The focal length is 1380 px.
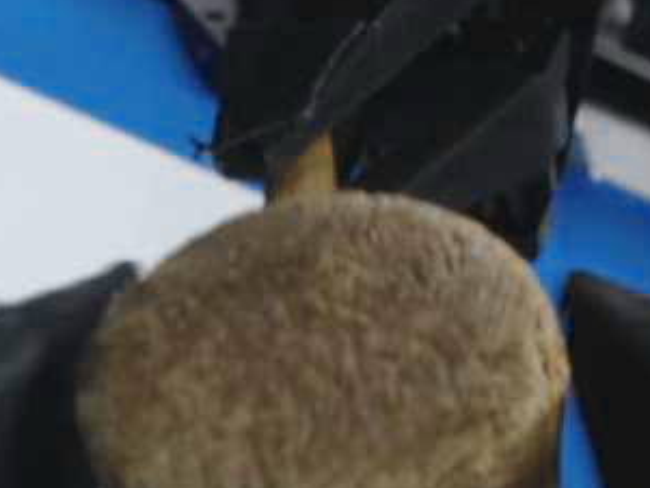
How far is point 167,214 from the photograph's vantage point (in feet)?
1.795

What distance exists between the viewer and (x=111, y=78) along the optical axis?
612mm

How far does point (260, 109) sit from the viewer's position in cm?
22.3

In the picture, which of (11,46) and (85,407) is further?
(11,46)

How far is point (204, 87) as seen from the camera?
2.100ft

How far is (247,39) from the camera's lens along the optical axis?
0.235 m

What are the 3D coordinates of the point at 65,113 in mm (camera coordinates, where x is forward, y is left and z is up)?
(575, 108, 54)

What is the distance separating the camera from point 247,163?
22.4 centimetres

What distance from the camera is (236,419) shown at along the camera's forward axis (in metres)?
0.116

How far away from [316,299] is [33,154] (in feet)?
1.426

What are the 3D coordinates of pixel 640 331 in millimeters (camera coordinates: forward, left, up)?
(135, -31, -9)

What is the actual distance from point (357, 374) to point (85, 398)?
0.025m

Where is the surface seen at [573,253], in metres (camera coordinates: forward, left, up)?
(0.661, -0.120, -0.005)

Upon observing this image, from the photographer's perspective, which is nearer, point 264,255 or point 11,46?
point 264,255

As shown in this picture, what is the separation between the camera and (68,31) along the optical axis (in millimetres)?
629

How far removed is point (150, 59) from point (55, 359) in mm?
520

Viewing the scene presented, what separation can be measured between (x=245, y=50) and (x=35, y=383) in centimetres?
11.6

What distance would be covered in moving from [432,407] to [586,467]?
1.447 ft

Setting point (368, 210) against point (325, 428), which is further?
point (368, 210)

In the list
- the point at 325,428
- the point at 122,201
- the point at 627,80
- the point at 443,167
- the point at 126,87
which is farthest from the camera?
the point at 627,80

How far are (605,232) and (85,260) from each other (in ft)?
0.966

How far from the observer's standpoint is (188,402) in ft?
0.387

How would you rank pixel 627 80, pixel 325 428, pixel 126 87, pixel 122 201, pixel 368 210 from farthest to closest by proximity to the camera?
1. pixel 627 80
2. pixel 126 87
3. pixel 122 201
4. pixel 368 210
5. pixel 325 428
